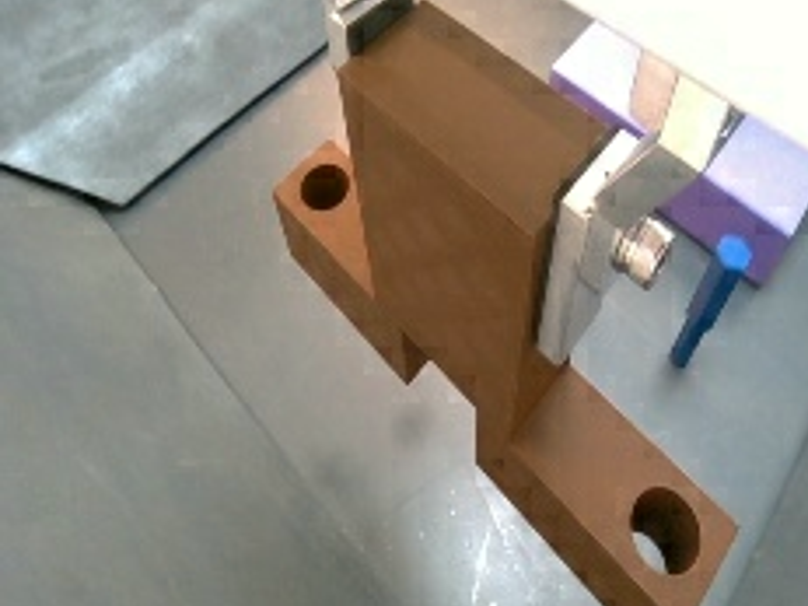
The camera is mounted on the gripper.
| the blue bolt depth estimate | 35.4 cm. |
